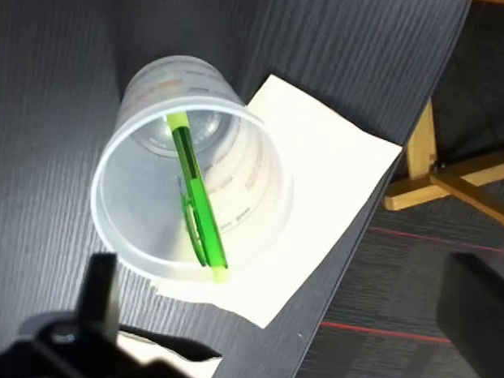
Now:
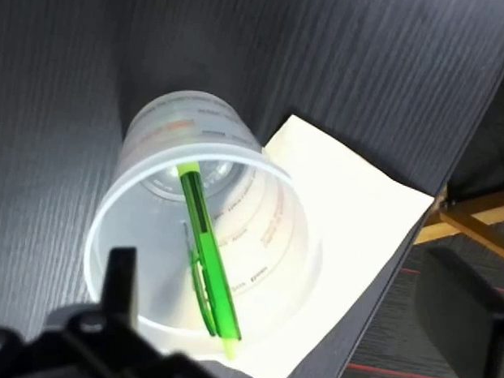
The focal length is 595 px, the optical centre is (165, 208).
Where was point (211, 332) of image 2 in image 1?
[202, 263]
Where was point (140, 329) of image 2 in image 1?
[142, 264]
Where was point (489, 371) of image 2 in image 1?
on the gripper
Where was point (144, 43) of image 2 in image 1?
[136, 13]
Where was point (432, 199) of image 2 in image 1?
[400, 149]
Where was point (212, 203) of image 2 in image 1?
[202, 157]
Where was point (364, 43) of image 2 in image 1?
[333, 7]
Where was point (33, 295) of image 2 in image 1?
[44, 248]
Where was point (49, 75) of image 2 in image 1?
[52, 45]
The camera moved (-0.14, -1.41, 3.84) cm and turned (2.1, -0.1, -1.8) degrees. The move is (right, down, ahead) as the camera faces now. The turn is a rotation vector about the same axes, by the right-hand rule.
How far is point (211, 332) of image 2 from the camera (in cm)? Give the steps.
In image 1: (202, 263)
Lens distortion: small
With the camera's turn undone = (202, 263) rotated by (-2.1, 0.1, 1.8) degrees = (201, 286)
Disparity in y = 286 - 332 = -46 px
Pixels from centre = 286 - 208 = 78 px
Depth = (focal length * move down - pixels from centre * move ahead) / disparity = (595 * (-1.41) - 78 * 3.84) / (-46) = (-838.95 - 299.52) / (-46) = -1138.47 / (-46) = 24.7 cm
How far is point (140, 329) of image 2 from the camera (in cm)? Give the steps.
In image 1: (142, 264)
Lens distortion: small
With the camera's turn undone = (142, 264) rotated by (-2.1, 0.1, 1.8) degrees = (141, 285)
Disparity in y = 285 - 329 = -44 px
Pixels from centre = 285 - 208 = 77 px
Depth = (focal length * move down - pixels from centre * move ahead) / disparity = (595 * (-1.41) - 77 * 3.84) / (-44) = (-838.95 - 295.68) / (-44) = -1134.63 / (-44) = 25.8 cm
